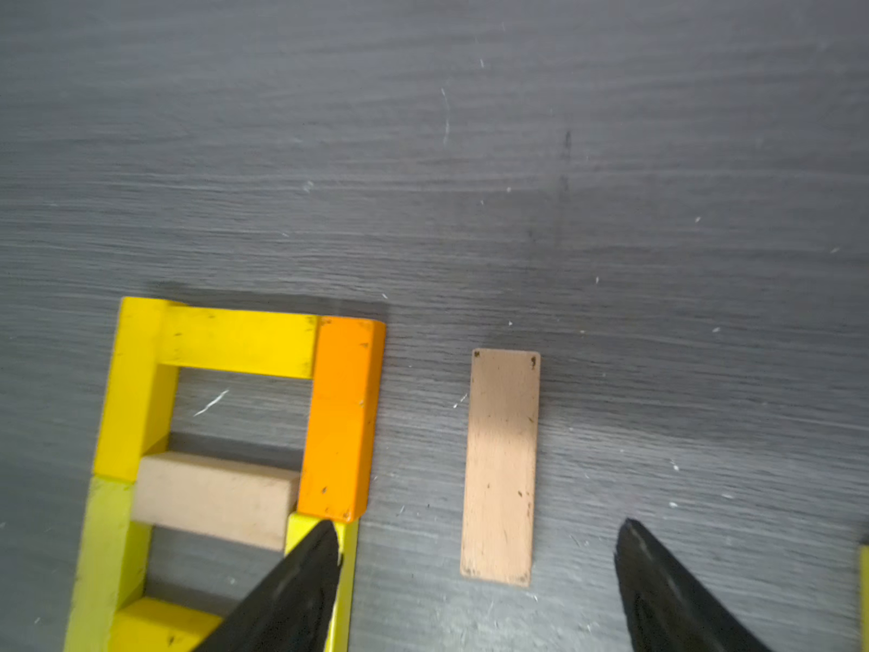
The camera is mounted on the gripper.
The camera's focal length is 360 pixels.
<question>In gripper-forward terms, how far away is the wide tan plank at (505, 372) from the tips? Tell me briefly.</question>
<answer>It's 7.1 cm.</answer>
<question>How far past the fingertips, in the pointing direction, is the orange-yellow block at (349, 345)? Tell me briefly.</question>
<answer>About 9.0 cm along the axis.</answer>
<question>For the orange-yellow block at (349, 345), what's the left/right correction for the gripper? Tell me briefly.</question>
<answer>That's 6.7 cm to the left.</answer>
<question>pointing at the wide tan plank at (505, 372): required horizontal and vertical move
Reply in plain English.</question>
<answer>0.7 cm to the right and 0.1 cm up in the gripper frame.</answer>
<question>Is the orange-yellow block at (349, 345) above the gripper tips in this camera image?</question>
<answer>Yes.</answer>
